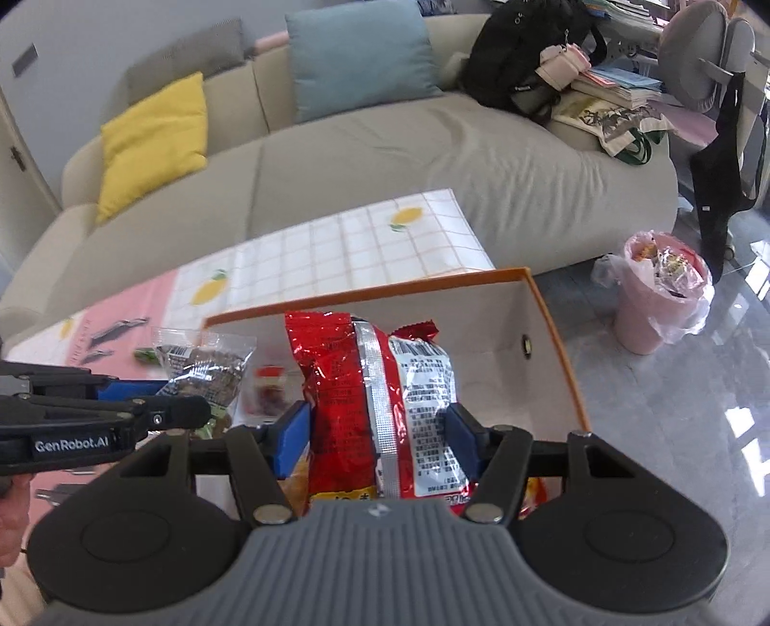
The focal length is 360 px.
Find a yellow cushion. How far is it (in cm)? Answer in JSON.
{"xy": [153, 144], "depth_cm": 85.4}
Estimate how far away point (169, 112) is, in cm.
85.6
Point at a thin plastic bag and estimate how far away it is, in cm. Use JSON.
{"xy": [667, 281], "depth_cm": 56.3}
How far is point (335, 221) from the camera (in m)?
0.579
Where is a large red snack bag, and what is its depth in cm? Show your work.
Position in the image: (378, 390)
Edge pixels: (313, 418), (455, 398)
Apparent span = √((455 - 313)² + (418 - 398)²) = 143 px
Actual span ≈ 5.5 cm
Distance = focal length × actual span / apparent span = 360 × 5.5 / 143 = 13.8 cm
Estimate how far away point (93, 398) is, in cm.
16.2
